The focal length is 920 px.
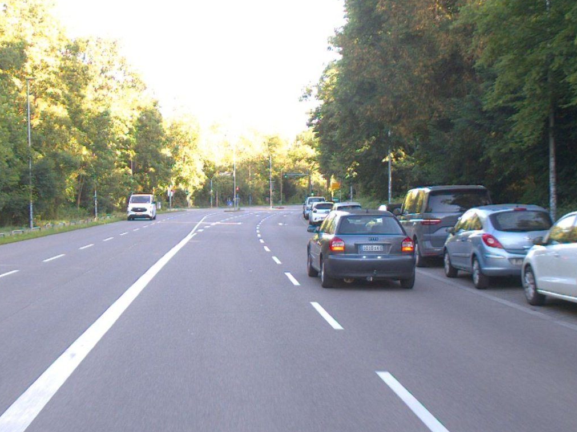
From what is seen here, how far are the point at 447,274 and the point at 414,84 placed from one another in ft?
50.5

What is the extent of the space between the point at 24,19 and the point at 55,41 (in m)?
4.16

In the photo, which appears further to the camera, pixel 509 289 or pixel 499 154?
pixel 499 154

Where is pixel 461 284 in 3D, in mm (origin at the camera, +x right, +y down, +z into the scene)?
(3329, 1264, 18020)

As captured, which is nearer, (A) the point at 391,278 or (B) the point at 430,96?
(A) the point at 391,278

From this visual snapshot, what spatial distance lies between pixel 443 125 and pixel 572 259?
923 inches

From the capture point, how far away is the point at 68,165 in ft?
190

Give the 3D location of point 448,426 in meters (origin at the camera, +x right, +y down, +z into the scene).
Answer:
(1.12, 1.41, 6.60)

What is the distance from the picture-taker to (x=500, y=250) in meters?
16.8

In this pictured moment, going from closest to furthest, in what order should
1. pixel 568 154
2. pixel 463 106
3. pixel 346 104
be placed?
pixel 568 154 → pixel 463 106 → pixel 346 104

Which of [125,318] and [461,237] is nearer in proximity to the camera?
[125,318]

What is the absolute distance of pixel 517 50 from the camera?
24.6 m

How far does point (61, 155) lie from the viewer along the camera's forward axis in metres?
58.3

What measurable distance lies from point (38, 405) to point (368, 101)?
113 feet

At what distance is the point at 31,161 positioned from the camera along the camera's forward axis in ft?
177

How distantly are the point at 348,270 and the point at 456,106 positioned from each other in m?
15.0

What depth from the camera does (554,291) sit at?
13.8 metres

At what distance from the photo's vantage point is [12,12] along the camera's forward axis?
53.0 m

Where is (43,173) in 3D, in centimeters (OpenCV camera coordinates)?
(-1466, -242, 5448)

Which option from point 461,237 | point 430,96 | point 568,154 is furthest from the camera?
point 430,96

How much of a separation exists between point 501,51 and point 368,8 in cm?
1682

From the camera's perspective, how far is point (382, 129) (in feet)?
134

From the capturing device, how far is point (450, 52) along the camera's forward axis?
35.3m
